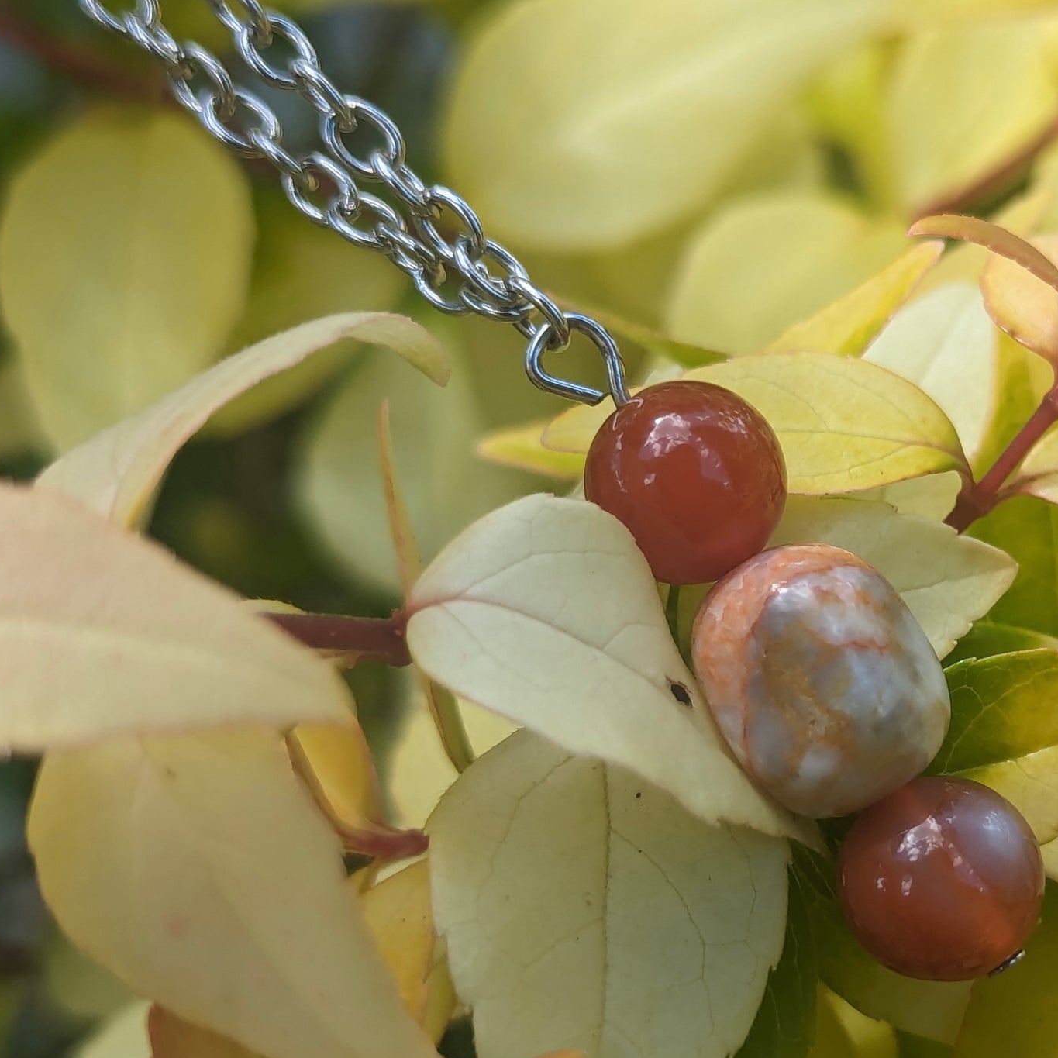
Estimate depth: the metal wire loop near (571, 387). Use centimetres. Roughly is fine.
roughly 9 centimeters

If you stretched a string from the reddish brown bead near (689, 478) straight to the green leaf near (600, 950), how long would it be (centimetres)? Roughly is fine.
roughly 2 centimeters

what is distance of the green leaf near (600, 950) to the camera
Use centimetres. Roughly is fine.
roughly 8 centimeters

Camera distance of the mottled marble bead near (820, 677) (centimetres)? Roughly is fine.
roughly 8 centimeters

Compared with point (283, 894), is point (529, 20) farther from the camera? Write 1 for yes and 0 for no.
1

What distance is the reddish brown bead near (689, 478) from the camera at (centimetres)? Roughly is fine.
roughly 8 centimeters

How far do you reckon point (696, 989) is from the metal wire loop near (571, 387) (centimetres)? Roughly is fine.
roughly 3 centimeters

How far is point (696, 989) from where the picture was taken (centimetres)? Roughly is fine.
roughly 8 centimeters

